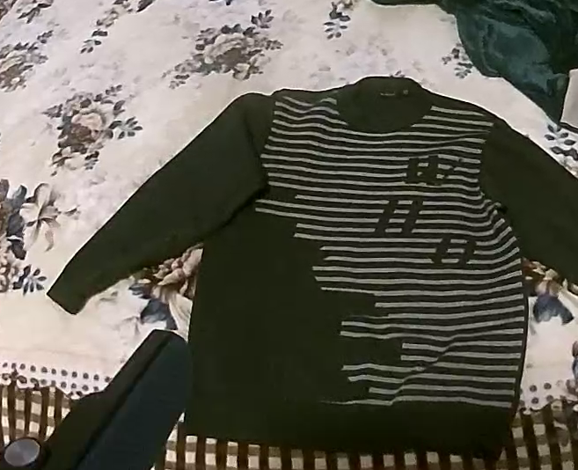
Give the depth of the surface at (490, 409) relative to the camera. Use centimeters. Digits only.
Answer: 64
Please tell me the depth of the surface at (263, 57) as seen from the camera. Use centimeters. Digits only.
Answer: 103
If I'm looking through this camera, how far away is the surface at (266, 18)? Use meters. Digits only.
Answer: 1.08
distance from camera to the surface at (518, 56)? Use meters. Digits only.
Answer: 0.90
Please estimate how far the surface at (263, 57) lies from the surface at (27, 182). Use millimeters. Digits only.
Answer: 521
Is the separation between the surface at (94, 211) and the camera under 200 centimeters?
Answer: yes
